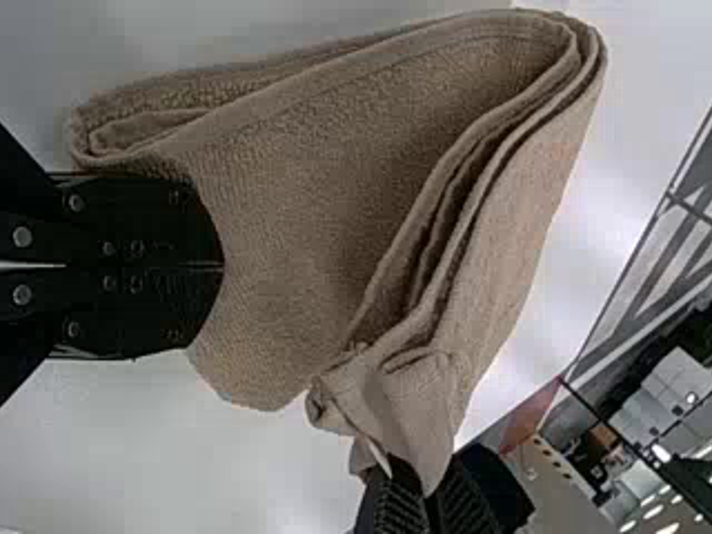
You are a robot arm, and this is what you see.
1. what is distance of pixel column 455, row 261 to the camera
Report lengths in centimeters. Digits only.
15.4
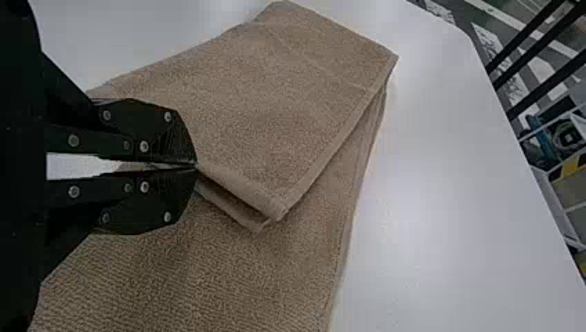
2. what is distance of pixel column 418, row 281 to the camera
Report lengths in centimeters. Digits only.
23.5
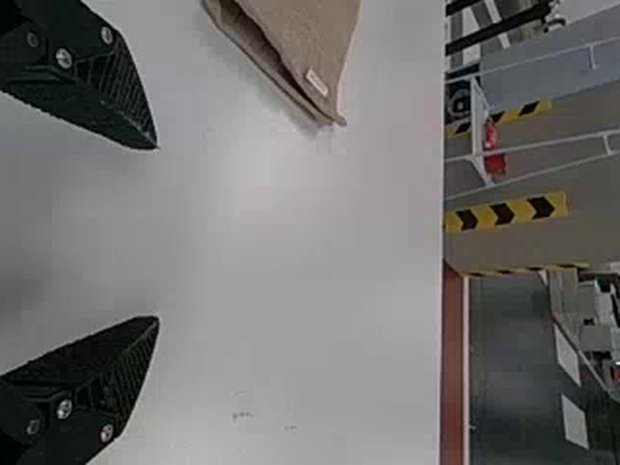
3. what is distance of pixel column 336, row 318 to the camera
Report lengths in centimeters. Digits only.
36.4
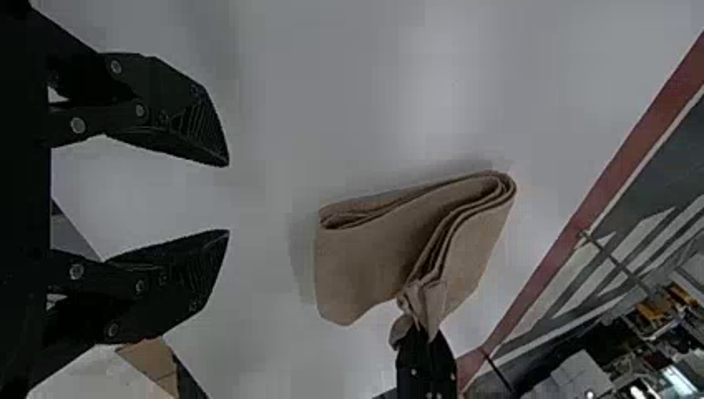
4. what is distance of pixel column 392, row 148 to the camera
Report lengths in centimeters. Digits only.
30.5
